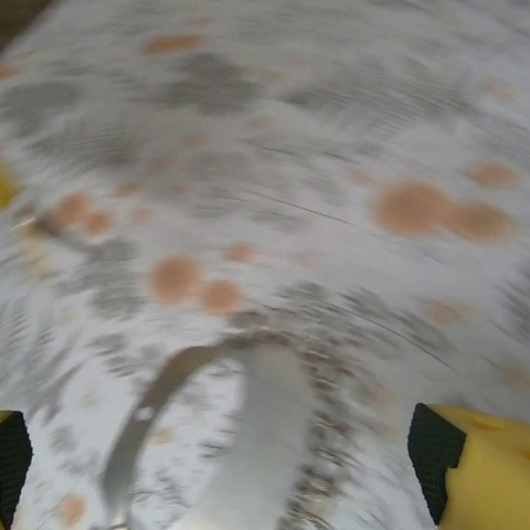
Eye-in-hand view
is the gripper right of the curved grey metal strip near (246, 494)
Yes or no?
no
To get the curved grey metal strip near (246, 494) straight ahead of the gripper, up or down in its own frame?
down
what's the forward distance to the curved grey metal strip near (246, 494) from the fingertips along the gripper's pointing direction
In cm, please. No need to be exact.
9 cm
